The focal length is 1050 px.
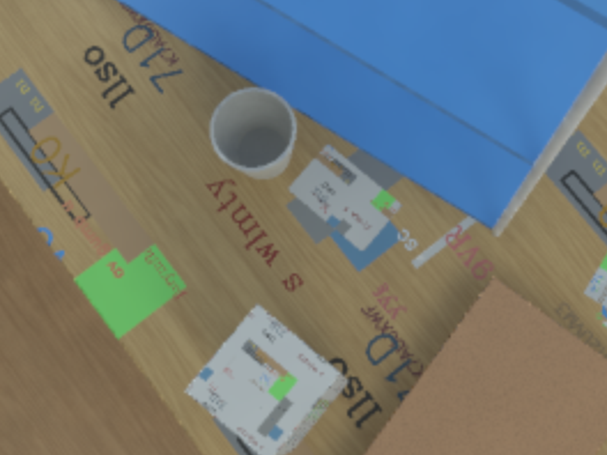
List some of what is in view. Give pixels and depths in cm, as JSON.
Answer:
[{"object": "card", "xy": [346, 196], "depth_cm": 91.5}, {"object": "box", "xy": [267, 384], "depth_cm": 69.0}]

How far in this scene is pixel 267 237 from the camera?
91.4cm

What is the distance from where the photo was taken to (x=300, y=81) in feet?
3.036

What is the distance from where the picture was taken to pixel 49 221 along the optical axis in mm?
930

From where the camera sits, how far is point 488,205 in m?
0.895

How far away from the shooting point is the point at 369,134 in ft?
2.995
